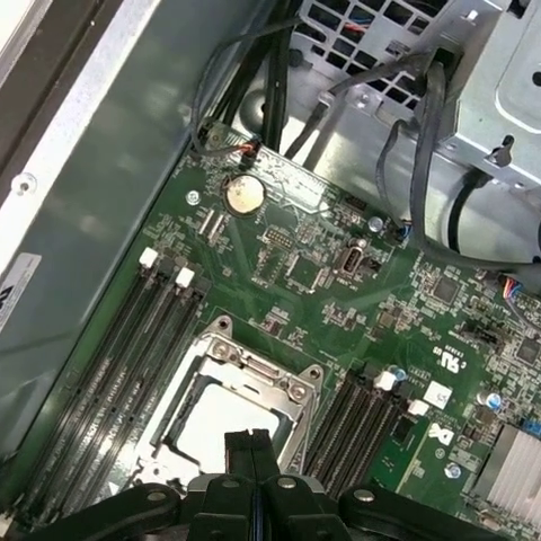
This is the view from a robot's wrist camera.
The coin cell battery is roughly 2.1 centimeters across.
The segment joining the cpu at (x=204, y=420) and the coin cell battery at (x=242, y=195) has a length of 11.8 centimeters.
Measured from the camera, the coin cell battery is 23.6 centimeters away.
